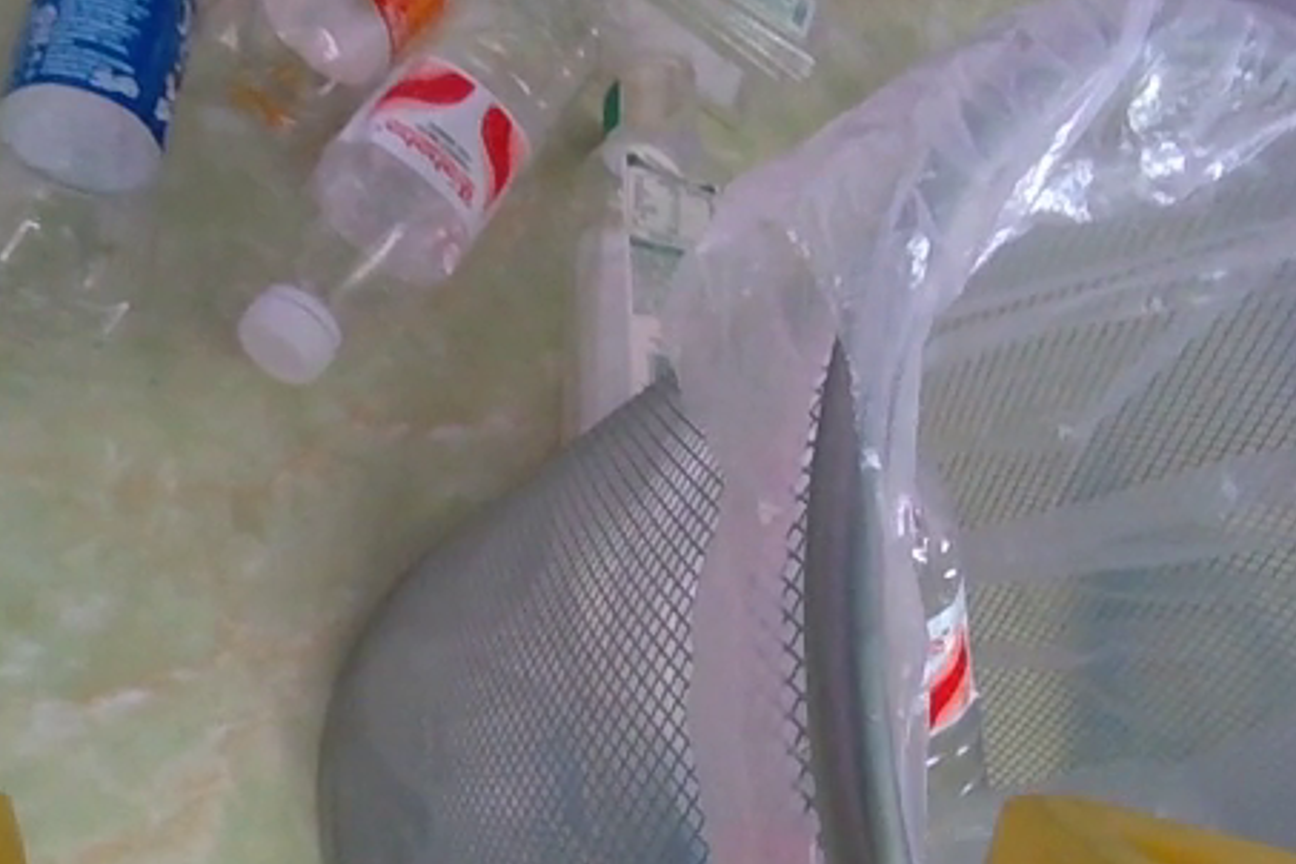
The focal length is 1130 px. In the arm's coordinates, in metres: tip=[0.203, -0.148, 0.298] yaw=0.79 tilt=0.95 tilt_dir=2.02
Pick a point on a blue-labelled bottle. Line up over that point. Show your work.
Blue-labelled bottle: at (104, 32)
Going straight down, the gripper lands at: (102, 824)
Offset right in the image: about -0.037 m
Offset up in the image: about 0.232 m
Image right, in the arm's axes = (cos(yaw), sin(yaw)) = (cos(0.79), sin(0.79)) = (0.704, 0.710)
Image up, in the arm's axes = (-sin(yaw), cos(yaw)) = (-0.710, 0.704)
Move = offset right * image right + offset up * image up = -0.037 * (0.704, 0.710) + 0.232 * (-0.710, 0.704) = (-0.191, 0.137) m
Target = tip + move = (0.203, -0.148) + (-0.191, 0.137) = (0.012, -0.011) m
Length of the move = sqrt((-0.191)^2 + 0.137^2) = 0.235 m
Lined up before moving (within 0.02 m)? 0.235 >= 0.02, so no
